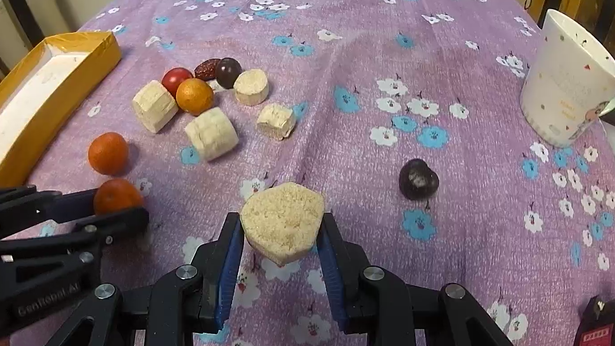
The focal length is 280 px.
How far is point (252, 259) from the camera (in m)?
0.147
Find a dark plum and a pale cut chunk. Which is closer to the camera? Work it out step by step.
Dark plum: pixel (418, 179), depth ≈ 14.9 cm
Pale cut chunk: pixel (282, 224), depth ≈ 10.0 cm
Depths: 10.0 < 14.9
Answer: pale cut chunk
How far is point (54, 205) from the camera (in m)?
0.132
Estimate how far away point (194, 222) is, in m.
0.166
